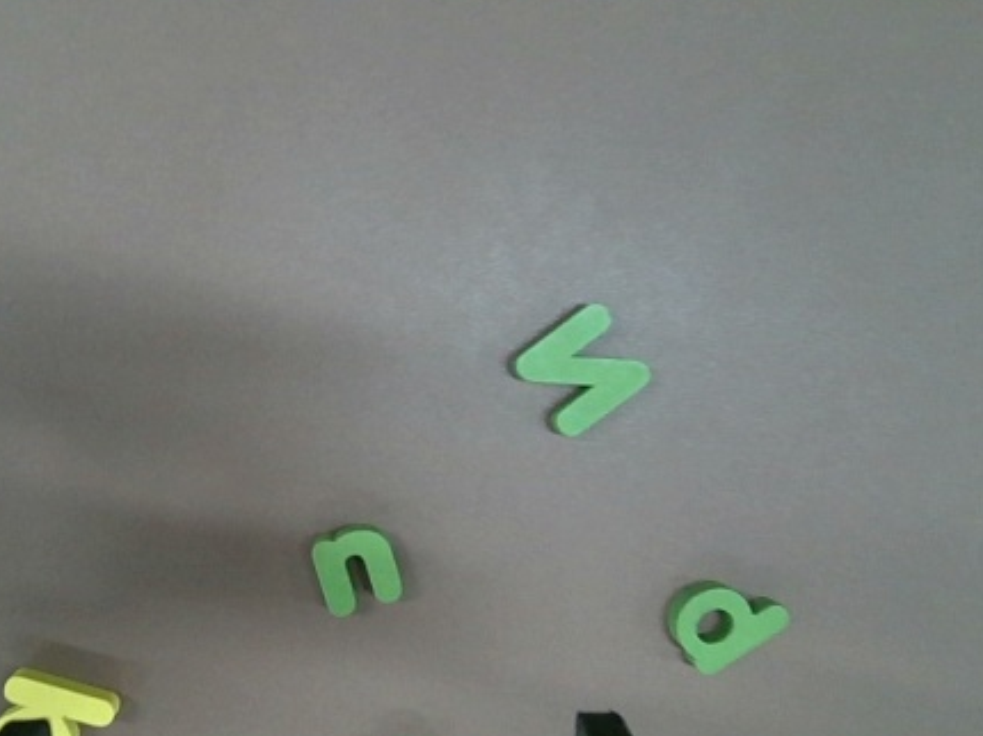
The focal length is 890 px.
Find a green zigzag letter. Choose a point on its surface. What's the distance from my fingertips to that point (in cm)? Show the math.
Where the fingertips would meet: pixel (316, 730), depth ~ 16.4 cm
Green zigzag letter: pixel (549, 364), depth ~ 26.0 cm
Forward = object depth - fingertip depth = 26.0 - 16.4 = 9.6 cm
Right of the fingertips ~ 6.2 cm
Down from the fingertips ~ -7.3 cm
Total distance = sqrt(forward**2 + right**2 + down**2) = sqrt(9.6**2 + 6.2**2 + (-7.3)**2) = 13.6 cm
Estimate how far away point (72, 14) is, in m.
0.25
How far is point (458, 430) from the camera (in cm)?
26.7
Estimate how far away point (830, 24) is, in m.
0.26
